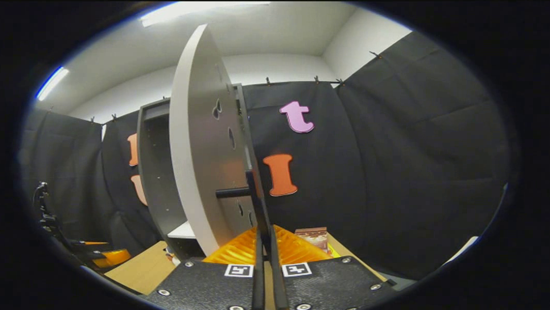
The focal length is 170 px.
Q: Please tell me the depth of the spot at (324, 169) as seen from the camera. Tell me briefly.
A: Looking through the camera, the spot at (324, 169) is about 95.1 centimetres away.
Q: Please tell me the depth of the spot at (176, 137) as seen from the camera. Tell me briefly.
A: Looking through the camera, the spot at (176, 137) is about 9.9 centimetres away.
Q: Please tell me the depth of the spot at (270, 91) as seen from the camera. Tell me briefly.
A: Looking through the camera, the spot at (270, 91) is about 104.1 centimetres away.
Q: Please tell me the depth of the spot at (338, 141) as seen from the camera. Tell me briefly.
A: Looking through the camera, the spot at (338, 141) is about 97.9 centimetres away.
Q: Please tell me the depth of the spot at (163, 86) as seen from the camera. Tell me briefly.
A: Looking through the camera, the spot at (163, 86) is about 121.4 centimetres away.
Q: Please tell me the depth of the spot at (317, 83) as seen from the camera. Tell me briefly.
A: Looking through the camera, the spot at (317, 83) is about 106.1 centimetres away.
